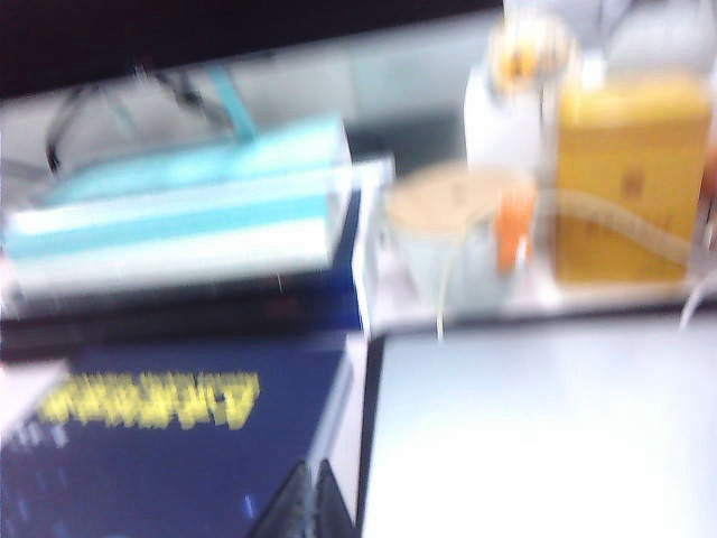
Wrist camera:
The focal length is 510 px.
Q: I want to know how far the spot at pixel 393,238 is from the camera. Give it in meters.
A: approx. 0.358m
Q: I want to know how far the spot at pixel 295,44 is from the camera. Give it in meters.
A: approx. 0.364m
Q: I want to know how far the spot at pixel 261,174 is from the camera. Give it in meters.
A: approx. 0.403m
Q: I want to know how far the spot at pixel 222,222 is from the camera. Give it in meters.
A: approx. 0.372m
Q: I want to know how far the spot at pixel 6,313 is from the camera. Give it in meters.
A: approx. 0.389m
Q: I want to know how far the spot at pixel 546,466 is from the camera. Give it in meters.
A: approx. 0.222m
